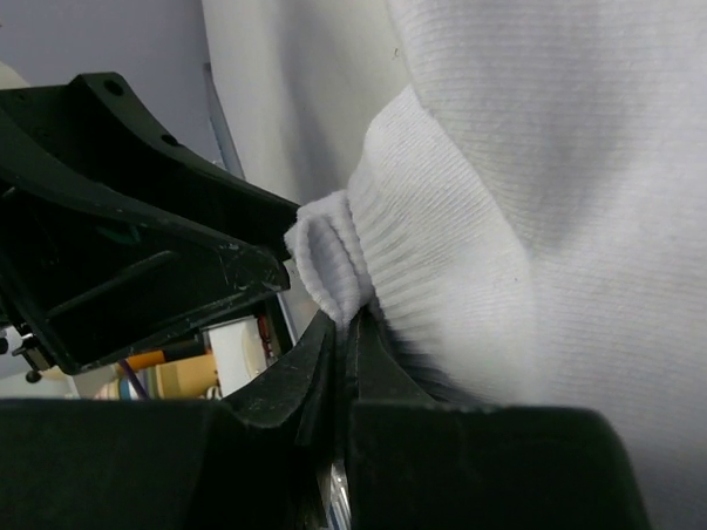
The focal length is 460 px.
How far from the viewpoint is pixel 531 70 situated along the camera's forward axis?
2.51 inches

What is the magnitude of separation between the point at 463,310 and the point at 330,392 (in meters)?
0.04

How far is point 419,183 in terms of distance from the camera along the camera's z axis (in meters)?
0.10

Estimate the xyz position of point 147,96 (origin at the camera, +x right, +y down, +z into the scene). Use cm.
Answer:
(-25.7, -21.0, 57.3)

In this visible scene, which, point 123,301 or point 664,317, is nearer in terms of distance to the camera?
point 664,317

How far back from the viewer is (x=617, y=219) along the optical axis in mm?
61

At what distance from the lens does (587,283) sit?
71 mm

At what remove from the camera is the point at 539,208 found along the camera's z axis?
0.07 m

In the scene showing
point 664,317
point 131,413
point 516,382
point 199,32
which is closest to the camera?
point 131,413

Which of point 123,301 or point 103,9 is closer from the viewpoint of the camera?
point 123,301

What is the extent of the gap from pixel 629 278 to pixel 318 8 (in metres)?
0.12

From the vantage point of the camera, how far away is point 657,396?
6.4cm

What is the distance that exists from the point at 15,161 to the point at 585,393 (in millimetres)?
166

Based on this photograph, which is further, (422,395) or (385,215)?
(385,215)

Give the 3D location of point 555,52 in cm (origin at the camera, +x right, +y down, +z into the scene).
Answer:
(2.7, -2.8, 6.0)

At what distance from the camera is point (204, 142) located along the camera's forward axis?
25.45 inches

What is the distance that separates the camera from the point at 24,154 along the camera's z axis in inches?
5.74

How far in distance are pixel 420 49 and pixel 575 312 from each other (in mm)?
53

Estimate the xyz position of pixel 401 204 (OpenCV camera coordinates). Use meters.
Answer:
(0.011, -0.014, 0.109)

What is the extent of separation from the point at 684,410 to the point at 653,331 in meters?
0.01

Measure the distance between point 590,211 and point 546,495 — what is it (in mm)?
47

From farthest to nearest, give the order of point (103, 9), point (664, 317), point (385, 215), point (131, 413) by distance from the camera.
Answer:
point (103, 9)
point (385, 215)
point (664, 317)
point (131, 413)

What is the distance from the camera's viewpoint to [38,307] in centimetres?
15.4
